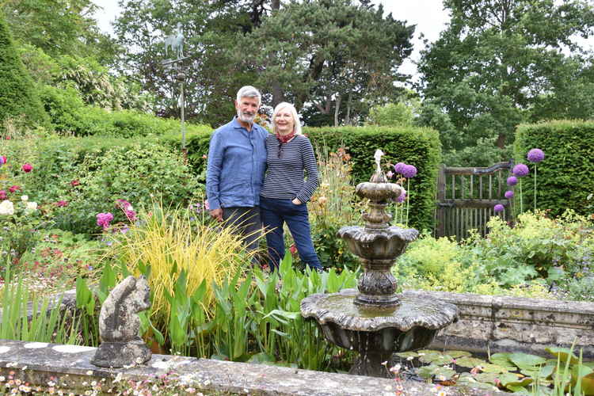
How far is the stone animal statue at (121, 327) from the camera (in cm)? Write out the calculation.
Edges: (126, 277), (122, 367)
Physical span ≈ 32.7 cm
Span in the image = √((126 - 122)² + (367 - 277)²) = 90 px
Focal length ≈ 490 px
Distance = focal length × physical span / span in the image = 490 × 32.7 / 90 = 178.0 cm
